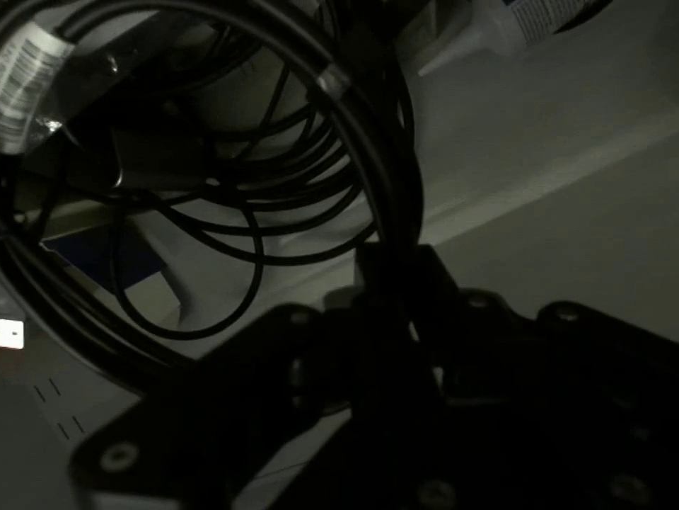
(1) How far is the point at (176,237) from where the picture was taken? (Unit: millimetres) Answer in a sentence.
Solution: The distance from the camera to the point at (176,237) is 360 mm.
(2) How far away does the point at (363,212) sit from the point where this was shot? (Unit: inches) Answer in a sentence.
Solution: Along the camera's viewing axis, the point at (363,212) is 12.9 in out.
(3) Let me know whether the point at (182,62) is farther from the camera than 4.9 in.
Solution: Yes.
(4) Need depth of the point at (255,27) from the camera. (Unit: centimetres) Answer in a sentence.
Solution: The camera is separated from the point at (255,27) by 12.7 cm.
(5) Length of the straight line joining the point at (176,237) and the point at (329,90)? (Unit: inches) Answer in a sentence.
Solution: A string stretched from the point at (176,237) to the point at (329,90) would measure 10.1 in.
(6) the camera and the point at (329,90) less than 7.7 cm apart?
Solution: No.
